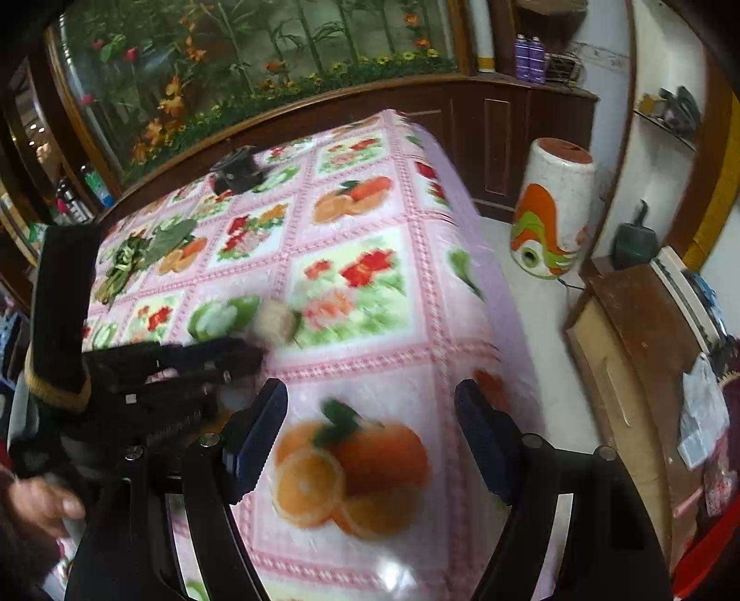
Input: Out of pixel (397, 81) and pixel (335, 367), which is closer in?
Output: The nearer to the camera, of pixel (397, 81) and pixel (335, 367), is pixel (335, 367).
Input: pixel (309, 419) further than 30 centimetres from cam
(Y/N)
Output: N.
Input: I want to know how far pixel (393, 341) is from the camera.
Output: Seen from the camera, pixel (393, 341) lies at a depth of 16.5 centimetres.
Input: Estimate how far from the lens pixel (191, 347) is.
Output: Measured from the camera, pixel (191, 347) is 16.9 centimetres away.
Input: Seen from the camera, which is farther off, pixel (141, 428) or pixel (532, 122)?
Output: Between pixel (532, 122) and pixel (141, 428), the one that lies farther from the camera is pixel (532, 122).
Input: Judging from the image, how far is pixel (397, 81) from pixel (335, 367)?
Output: A straight line from pixel (397, 81) to pixel (335, 367) would be 114.5 centimetres long.
